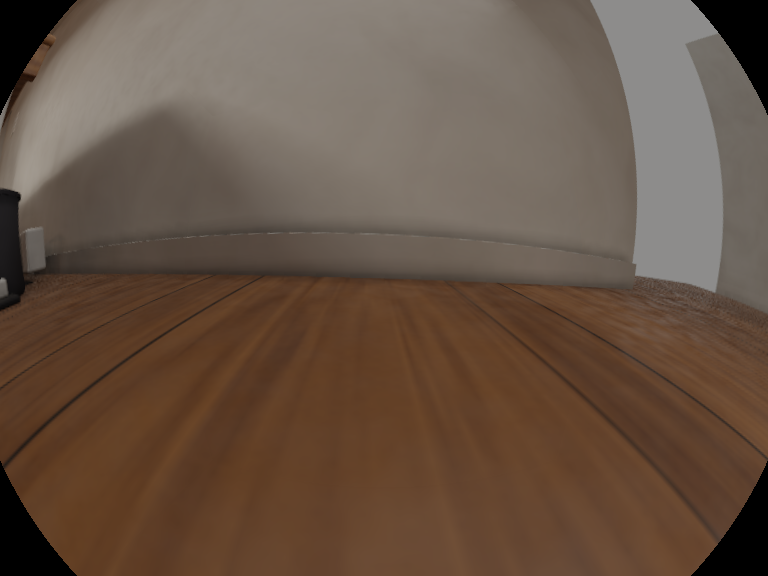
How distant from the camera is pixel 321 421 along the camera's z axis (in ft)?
0.426

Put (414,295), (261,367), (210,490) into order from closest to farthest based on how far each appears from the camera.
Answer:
(210,490), (261,367), (414,295)

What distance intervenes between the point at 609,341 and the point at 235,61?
3.219ft

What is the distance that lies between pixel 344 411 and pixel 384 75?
65.9 cm

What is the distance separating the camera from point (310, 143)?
489 mm

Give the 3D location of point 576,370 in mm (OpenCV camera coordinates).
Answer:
(176, 75, 176)

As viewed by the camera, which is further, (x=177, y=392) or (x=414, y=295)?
(x=414, y=295)

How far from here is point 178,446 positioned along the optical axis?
0.085 m

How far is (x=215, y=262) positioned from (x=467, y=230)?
58.9 centimetres

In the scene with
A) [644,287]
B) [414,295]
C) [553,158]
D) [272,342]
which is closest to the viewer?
[272,342]

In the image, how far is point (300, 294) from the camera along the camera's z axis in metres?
0.382

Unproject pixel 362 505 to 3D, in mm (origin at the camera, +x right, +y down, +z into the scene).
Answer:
(-9, 91, 79)

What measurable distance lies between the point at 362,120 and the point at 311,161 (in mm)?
149

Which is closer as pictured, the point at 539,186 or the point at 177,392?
the point at 177,392

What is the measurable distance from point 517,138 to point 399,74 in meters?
0.333

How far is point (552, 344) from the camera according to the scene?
0.231 meters

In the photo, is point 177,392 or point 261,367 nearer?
point 177,392

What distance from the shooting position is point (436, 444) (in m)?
0.116

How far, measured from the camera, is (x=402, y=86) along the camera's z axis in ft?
1.524

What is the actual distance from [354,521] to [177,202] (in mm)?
753

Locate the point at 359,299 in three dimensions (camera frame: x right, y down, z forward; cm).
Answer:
(-3.6, 1.7, 37.2)

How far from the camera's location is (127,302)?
10.61 inches

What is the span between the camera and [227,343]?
0.206m
